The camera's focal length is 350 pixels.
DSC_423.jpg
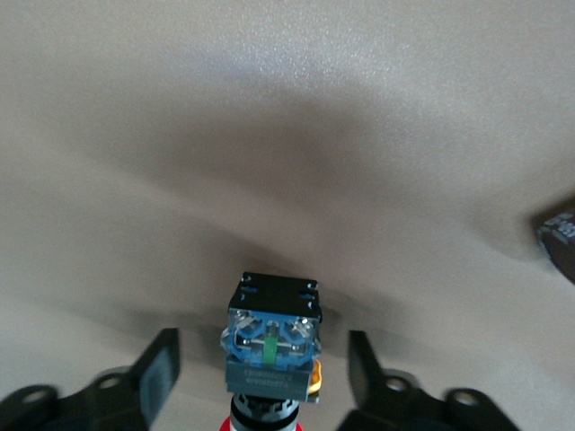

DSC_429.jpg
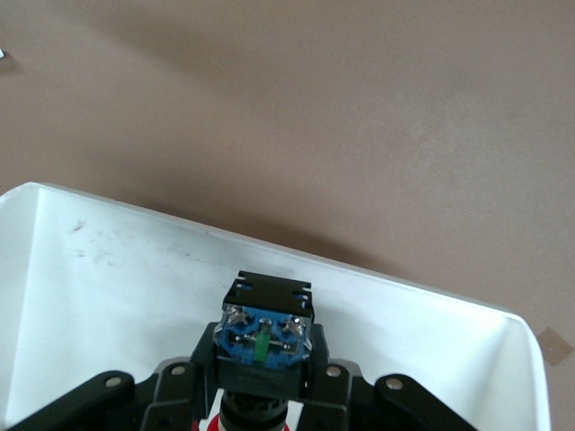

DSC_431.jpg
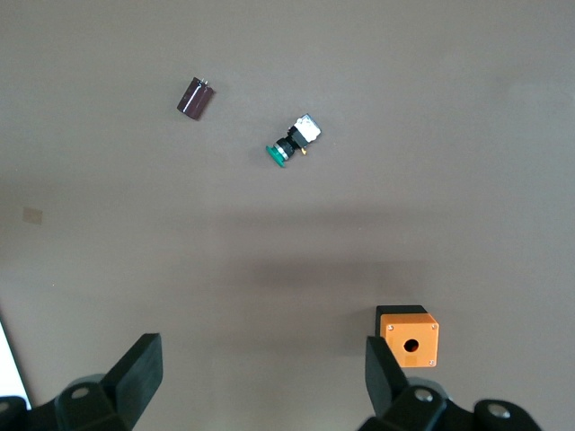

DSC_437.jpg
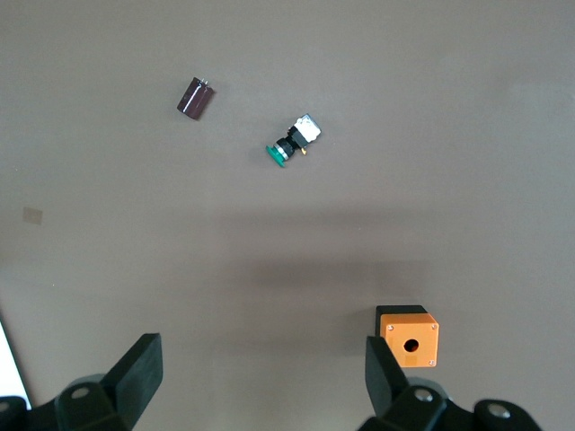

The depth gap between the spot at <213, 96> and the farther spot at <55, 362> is 3.2 inches.
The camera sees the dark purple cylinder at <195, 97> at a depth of 18.9 inches.
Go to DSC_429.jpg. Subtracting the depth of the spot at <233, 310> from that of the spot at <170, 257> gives 1.2 inches.
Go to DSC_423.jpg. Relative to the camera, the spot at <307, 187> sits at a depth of 5.4 inches.
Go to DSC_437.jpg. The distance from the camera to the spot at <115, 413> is 4.2 inches.
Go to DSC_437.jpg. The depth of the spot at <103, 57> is 19.5 inches.
